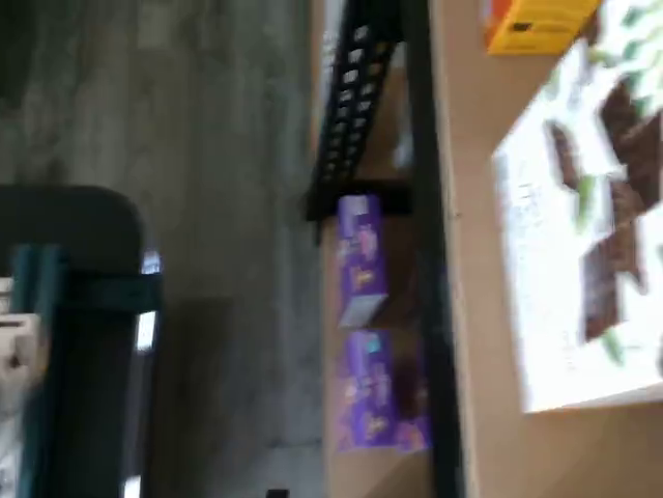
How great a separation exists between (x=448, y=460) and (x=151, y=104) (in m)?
1.03

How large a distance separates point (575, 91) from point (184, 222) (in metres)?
0.94

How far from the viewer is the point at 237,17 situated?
1.28 meters

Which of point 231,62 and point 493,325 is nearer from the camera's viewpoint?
point 493,325

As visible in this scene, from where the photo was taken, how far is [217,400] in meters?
1.02

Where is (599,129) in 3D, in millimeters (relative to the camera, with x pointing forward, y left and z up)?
(244, -100, 51)

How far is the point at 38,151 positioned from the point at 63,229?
1.626 ft

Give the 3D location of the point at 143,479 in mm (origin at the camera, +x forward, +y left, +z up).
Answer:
(705, 221, -245)

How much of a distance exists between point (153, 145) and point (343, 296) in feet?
1.69

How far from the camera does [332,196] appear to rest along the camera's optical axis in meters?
1.01

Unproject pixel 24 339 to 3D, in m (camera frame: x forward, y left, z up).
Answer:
(0.610, 0.307, -0.077)

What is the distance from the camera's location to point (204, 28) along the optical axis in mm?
1265

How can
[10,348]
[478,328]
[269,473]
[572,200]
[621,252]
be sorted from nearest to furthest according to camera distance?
1. [621,252]
2. [572,200]
3. [478,328]
4. [10,348]
5. [269,473]

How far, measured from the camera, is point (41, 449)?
610 mm

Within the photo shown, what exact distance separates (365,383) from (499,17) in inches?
19.99

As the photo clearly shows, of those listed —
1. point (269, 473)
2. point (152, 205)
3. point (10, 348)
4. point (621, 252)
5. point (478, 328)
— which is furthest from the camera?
point (152, 205)

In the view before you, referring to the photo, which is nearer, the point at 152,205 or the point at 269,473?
the point at 269,473

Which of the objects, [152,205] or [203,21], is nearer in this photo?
[152,205]

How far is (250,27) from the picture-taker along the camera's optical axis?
1278 millimetres

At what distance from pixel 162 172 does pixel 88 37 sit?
1.076 feet

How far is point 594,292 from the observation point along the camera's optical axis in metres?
0.24

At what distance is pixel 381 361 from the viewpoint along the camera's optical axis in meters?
0.78

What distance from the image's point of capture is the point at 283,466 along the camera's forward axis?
39.47 inches
